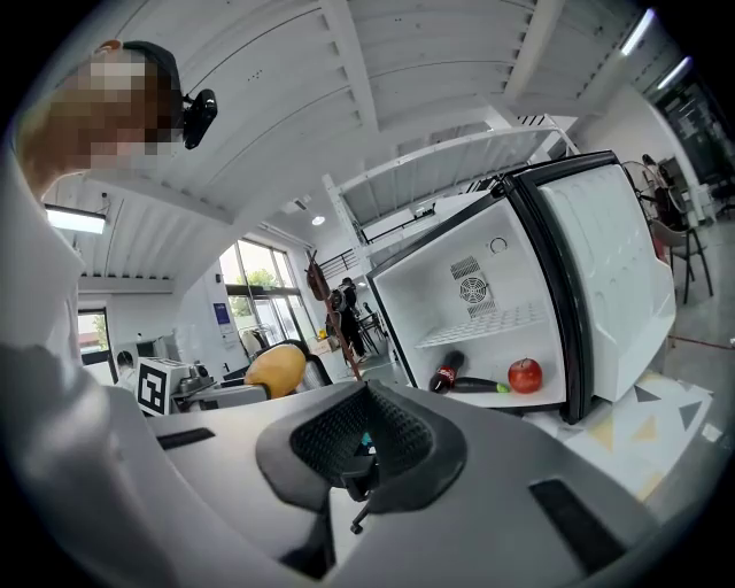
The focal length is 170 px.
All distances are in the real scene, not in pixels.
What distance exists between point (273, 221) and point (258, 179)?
3761 millimetres

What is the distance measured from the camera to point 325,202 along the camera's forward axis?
4.954 metres

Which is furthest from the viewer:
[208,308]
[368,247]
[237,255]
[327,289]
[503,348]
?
[237,255]

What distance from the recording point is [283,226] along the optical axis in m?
5.154

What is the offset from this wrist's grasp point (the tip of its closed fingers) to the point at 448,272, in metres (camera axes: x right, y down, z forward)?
(0.269, -0.123, 0.430)

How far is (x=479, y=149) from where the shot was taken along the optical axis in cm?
86.9

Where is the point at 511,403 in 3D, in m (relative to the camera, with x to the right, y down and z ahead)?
(0.325, 0.249, 0.287)

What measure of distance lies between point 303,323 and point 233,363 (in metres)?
3.126

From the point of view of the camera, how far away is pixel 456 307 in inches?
21.36

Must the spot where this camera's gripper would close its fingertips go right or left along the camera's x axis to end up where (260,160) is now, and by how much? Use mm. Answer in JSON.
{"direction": "left", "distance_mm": 1050}

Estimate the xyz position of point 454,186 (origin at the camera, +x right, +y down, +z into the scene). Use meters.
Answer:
(0.755, -0.948, 1.296)

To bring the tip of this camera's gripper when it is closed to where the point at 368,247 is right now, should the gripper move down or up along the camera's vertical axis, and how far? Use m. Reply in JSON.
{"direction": "up", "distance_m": 0.292}

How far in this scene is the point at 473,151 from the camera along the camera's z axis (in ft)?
2.862

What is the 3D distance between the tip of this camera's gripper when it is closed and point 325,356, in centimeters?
559.6

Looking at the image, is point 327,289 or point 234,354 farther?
point 234,354

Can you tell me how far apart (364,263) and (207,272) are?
3834mm

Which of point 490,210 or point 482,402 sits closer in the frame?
point 490,210

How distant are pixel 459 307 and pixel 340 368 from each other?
4.690 m

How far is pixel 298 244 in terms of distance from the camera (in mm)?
6133

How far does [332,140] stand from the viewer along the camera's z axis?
1430mm

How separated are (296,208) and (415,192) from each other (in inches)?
178.49

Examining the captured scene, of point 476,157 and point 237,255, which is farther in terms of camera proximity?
point 237,255

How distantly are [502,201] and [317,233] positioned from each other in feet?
22.481

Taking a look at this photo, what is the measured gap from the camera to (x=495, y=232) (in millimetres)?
403

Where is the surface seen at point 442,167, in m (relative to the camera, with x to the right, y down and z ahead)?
(0.519, -0.889, 1.000)

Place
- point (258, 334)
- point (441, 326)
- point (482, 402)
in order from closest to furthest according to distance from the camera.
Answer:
point (482, 402), point (441, 326), point (258, 334)

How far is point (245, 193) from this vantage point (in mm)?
1552
